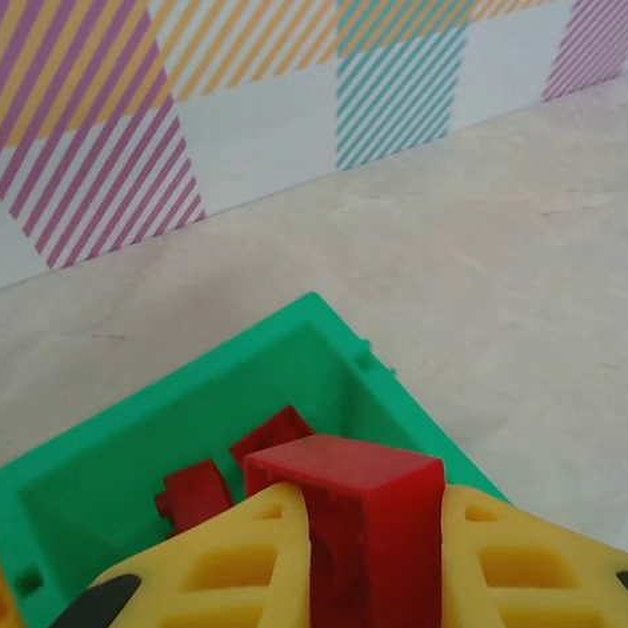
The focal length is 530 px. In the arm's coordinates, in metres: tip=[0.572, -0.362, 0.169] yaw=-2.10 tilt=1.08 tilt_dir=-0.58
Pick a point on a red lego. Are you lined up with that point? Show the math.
Red lego: at (340, 467)
Going straight down, the gripper lands at: (376, 519)
Error right in the image ≈ -0.006 m
Error up in the image ≈ 0.005 m
Image right, in the arm's axes = (cos(yaw), sin(yaw)) = (cos(-2.10), sin(-2.10)) = (-0.505, -0.863)
Image up, in the arm's axes = (-sin(yaw), cos(yaw)) = (0.863, -0.505)
Move = error right * image right + error up * image up = -0.006 * (-0.505, -0.863) + 0.005 * (0.863, -0.505) = (0.007, 0.003) m
Target = tip + move = (0.572, -0.362) + (0.007, 0.003) = (0.579, -0.359) m
Distance to move = sqrt(0.007^2 + 0.003^2) = 0.008 m
Lined up (within 0.02 m)? 0.008 < 0.02, so yes
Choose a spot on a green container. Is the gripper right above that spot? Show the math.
Green container: at (140, 434)
Going straight down, the gripper lands at: (376, 519)
Error right in the image ≈ -0.069 m
Error up in the image ≈ 0.043 m
Image right, in the arm's axes = (cos(yaw), sin(yaw)) = (cos(-2.10), sin(-2.10)) = (-0.505, -0.863)
Image up, in the arm's axes = (-sin(yaw), cos(yaw)) = (0.863, -0.505)
Move = error right * image right + error up * image up = -0.069 * (-0.505, -0.863) + 0.043 * (0.863, -0.505) = (0.072, 0.038) m
Target = tip + move = (0.572, -0.362) + (0.072, 0.038) = (0.644, -0.324) m
Distance to move = sqrt(0.072^2 + 0.038^2) = 0.081 m
Lined up (within 0.02 m)? 0.081 >= 0.02, so no
